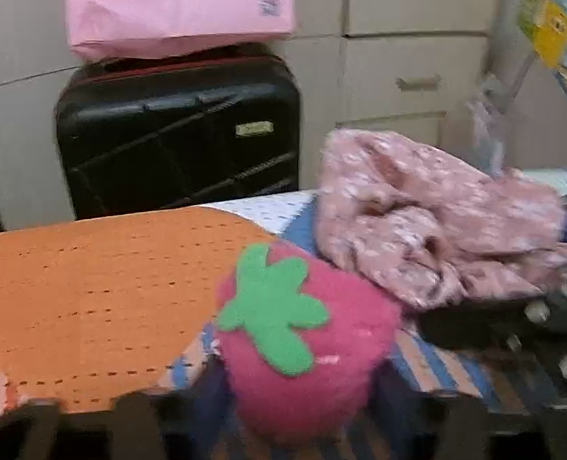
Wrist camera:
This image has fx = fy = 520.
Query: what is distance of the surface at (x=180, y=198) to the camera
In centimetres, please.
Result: The camera sees the surface at (x=180, y=198) at a depth of 72.1 cm.
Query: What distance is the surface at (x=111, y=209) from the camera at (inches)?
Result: The camera sees the surface at (x=111, y=209) at a depth of 27.8 in.
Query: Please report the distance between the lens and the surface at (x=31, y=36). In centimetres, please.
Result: The z-distance from the camera to the surface at (x=31, y=36) is 71.8 cm.
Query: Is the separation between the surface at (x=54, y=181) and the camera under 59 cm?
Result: nope
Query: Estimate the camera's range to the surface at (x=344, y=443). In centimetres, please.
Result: From the viewpoint of this photo, the surface at (x=344, y=443) is 14.7 cm away.
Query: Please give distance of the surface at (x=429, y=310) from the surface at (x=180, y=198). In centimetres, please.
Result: The straight-line distance between the surface at (x=429, y=310) and the surface at (x=180, y=198) is 59.4 cm.
